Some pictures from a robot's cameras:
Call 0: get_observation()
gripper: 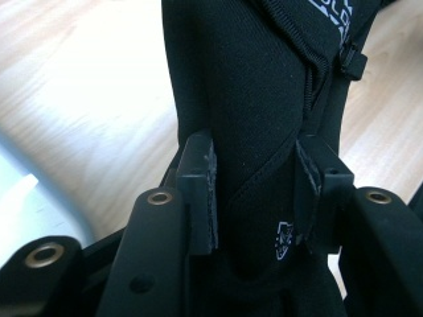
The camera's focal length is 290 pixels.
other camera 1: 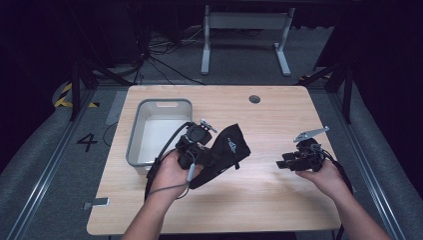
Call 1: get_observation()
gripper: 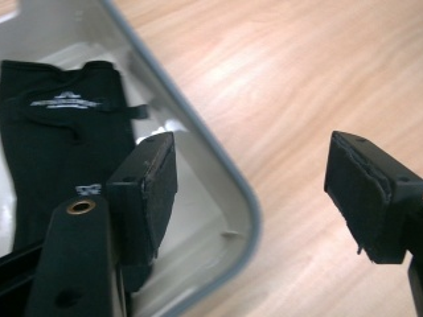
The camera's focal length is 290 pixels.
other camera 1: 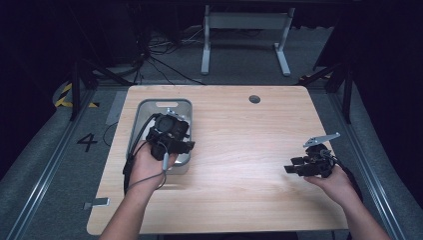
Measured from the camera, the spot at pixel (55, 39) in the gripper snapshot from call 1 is 28.2 centimetres away.
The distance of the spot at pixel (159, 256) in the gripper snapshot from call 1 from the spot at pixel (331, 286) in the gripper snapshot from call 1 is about 14.9 centimetres.
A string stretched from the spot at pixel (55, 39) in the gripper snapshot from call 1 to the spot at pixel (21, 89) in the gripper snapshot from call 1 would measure 5.6 centimetres.
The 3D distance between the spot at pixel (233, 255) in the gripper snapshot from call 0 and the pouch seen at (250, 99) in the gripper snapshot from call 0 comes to 5.0 centimetres.
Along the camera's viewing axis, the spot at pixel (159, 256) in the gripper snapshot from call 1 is 24.2 centimetres out.
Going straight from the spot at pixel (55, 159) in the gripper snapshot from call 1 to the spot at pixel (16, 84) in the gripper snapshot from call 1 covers 8.1 centimetres.
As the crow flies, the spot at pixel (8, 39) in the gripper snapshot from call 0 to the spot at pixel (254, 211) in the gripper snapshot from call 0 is 29.2 centimetres.
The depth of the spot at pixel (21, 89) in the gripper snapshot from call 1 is 27.1 centimetres.
